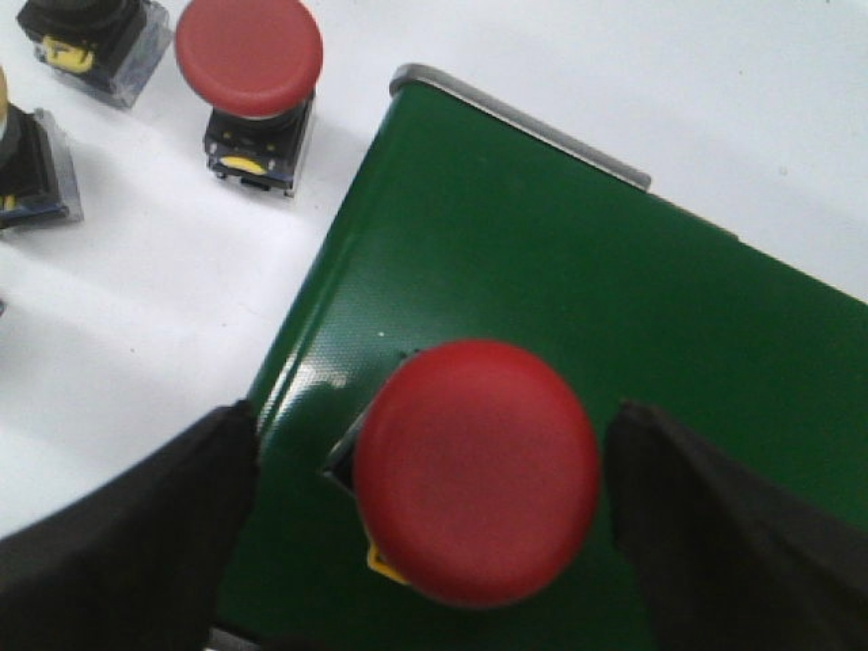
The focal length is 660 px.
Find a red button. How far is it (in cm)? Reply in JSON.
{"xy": [478, 467], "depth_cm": 10.3}
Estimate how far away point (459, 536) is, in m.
0.101
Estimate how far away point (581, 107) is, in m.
0.277
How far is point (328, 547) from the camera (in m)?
0.163
